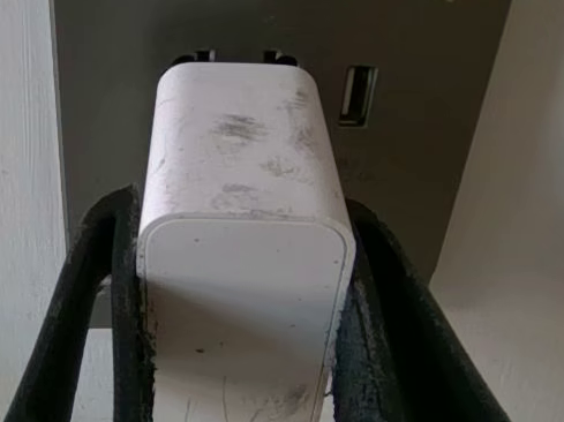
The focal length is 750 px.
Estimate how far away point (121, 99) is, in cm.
15.1
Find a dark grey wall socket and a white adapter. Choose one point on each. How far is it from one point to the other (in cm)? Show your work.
Dark grey wall socket: at (383, 16), depth ≈ 14.5 cm
White adapter: at (245, 247), depth ≈ 10.1 cm
Difference in the image plane ≈ 5.5 cm
Depth difference = 14.5 - 10.1 = 4.4 cm
Straight-line distance = √(difference in the image plane² + depth difference²) = √(5.5² + 4.4²) = 7.0 cm
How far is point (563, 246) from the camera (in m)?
0.191
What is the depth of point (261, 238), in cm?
10.0
